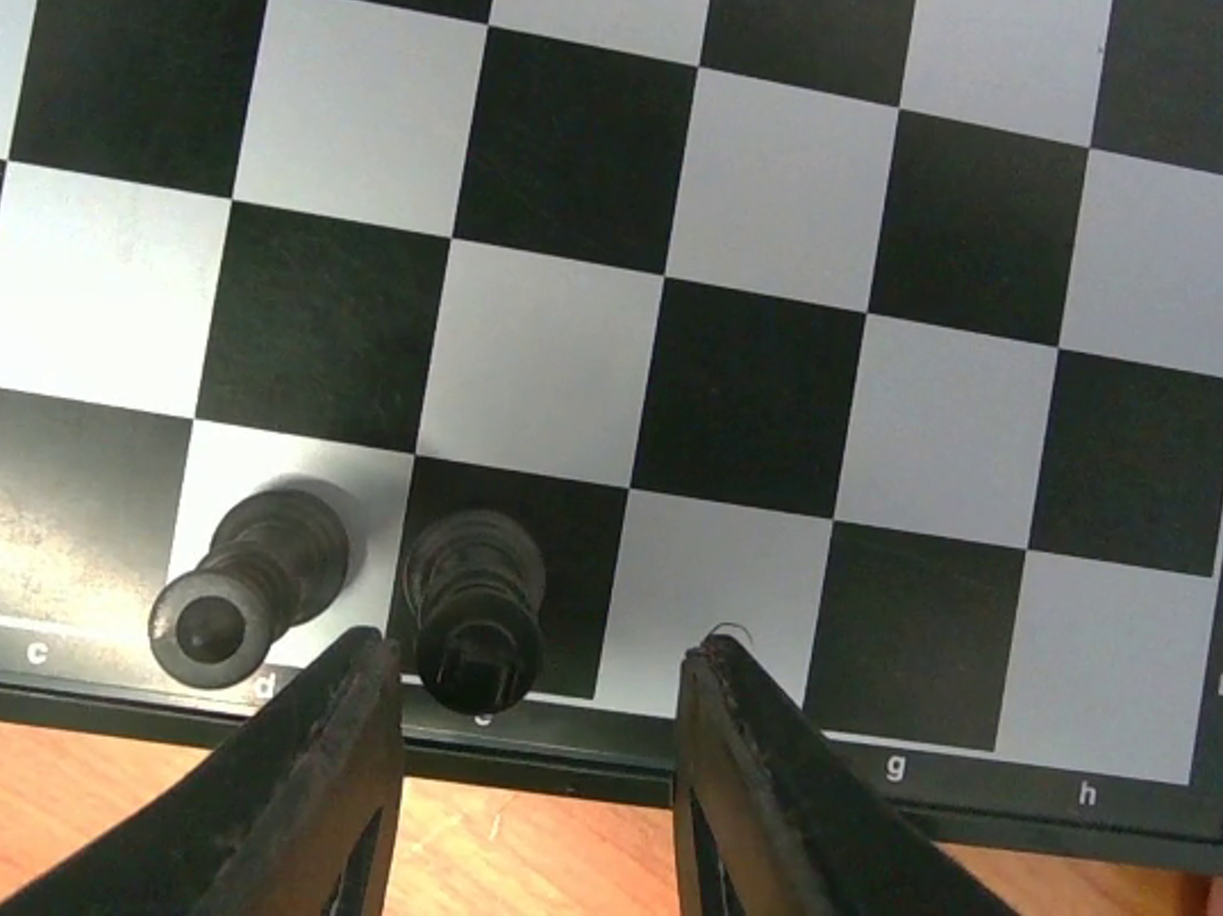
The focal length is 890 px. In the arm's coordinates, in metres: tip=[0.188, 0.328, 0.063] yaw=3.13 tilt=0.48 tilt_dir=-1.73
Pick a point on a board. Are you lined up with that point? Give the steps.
Board: at (753, 210)
Spot straight below the gripper: (549, 684)
Error right in the image ≈ 0.032 m
Error up in the image ≈ 0.058 m
Image right, in the arm's axes = (cos(yaw), sin(yaw)) = (cos(3.13), sin(3.13)) = (-1.000, 0.012)
Image up, in the arm's axes = (-sin(yaw), cos(yaw)) = (-0.012, -1.000)
Move = error right × image right + error up × image up = 0.032 × (-1.000, 0.012) + 0.058 × (-0.012, -1.000) = (-0.033, -0.058) m
Goal = tip + move = (0.188, 0.328) + (-0.033, -0.058) = (0.155, 0.270) m
Distance to move = √((-0.033)² + (-0.058)²) = 0.067 m
Lined up (within 0.02 m)? 0.067 ≥ 0.02, so no
